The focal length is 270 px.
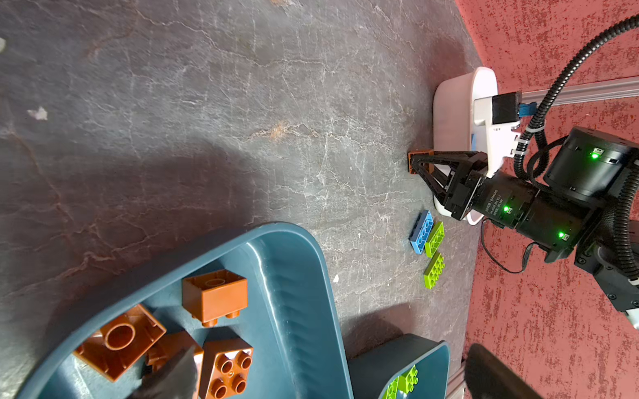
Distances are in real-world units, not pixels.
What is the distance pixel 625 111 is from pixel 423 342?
0.75 m

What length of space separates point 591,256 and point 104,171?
42.8cm

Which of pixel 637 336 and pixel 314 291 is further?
pixel 637 336

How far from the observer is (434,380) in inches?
17.45

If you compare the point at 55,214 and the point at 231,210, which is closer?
the point at 55,214

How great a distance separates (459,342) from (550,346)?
22.4 centimetres

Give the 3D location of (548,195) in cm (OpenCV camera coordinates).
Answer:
(26.8, -0.5, 30.7)

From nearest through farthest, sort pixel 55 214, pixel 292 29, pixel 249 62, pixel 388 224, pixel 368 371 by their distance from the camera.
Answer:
pixel 55 214 < pixel 249 62 < pixel 292 29 < pixel 368 371 < pixel 388 224

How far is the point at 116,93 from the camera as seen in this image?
0.537 ft

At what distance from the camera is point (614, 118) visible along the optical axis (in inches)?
25.67

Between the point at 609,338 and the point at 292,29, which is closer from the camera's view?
the point at 292,29

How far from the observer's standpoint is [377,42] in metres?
0.34

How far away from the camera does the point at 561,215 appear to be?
293 millimetres

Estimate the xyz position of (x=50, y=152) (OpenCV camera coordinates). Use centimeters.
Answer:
(-13.6, -2.2, 14.6)

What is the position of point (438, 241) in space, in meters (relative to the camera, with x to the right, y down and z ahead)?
(0.225, 0.074, 0.503)

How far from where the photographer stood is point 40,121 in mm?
143

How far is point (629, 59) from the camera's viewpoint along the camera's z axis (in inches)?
22.53

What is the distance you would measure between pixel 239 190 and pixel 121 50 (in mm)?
106

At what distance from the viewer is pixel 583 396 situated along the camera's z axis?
0.61 meters

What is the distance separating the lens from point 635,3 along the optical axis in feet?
1.49

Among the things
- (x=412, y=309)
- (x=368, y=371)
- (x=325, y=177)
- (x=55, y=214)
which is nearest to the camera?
(x=55, y=214)

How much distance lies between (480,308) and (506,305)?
0.229ft

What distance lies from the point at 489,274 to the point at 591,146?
2.053 ft
